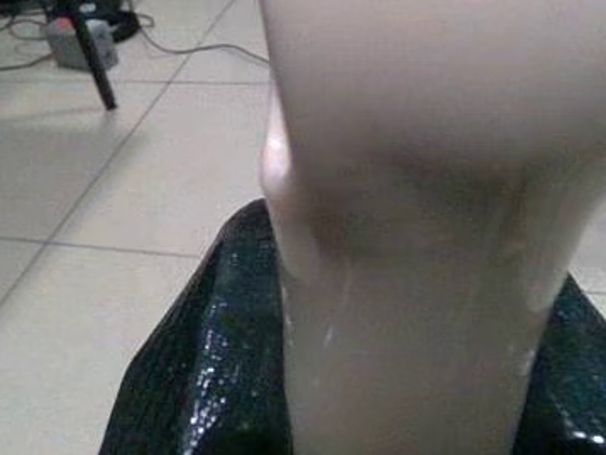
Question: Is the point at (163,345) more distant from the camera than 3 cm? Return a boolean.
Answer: true

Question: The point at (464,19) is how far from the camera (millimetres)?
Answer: The depth is 48 mm.

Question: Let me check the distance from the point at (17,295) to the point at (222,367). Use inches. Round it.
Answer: ~42 in

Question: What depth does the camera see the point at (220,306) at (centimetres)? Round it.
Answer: Its depth is about 6 cm.

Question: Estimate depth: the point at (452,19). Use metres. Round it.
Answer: Somewhere near 0.05 m.

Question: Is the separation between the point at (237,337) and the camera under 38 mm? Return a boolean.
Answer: false

